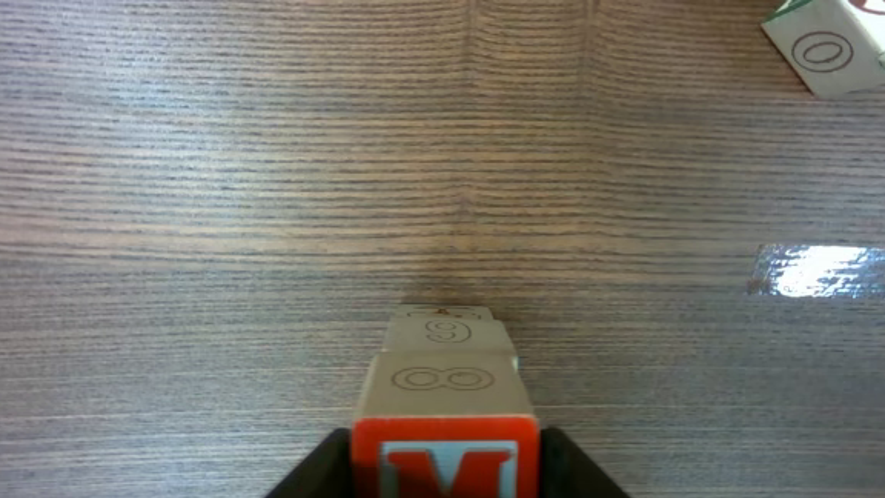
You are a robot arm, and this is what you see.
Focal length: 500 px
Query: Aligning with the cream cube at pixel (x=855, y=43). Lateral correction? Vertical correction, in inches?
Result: right 4.2; up 2.8
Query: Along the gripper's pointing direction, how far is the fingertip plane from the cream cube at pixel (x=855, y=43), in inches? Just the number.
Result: 2.9
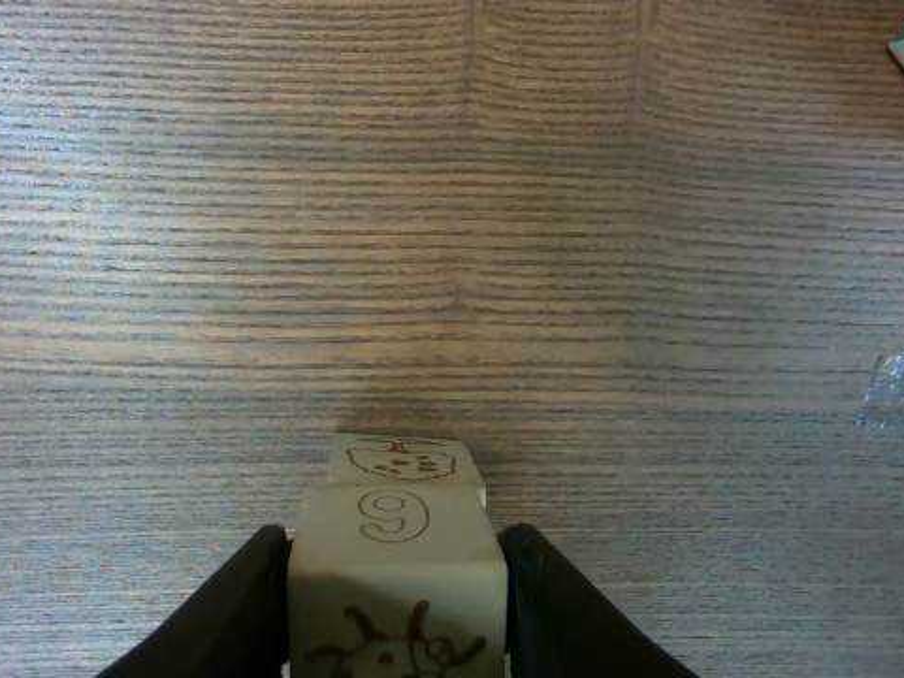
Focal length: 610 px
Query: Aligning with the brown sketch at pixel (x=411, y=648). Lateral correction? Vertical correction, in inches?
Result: right 0.1; down 0.1
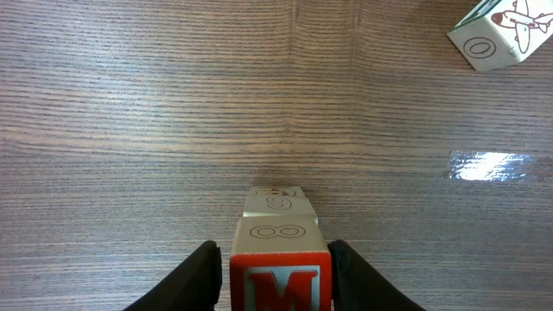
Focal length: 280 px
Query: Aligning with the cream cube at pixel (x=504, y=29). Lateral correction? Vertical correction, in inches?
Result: right 4.3; up 2.7
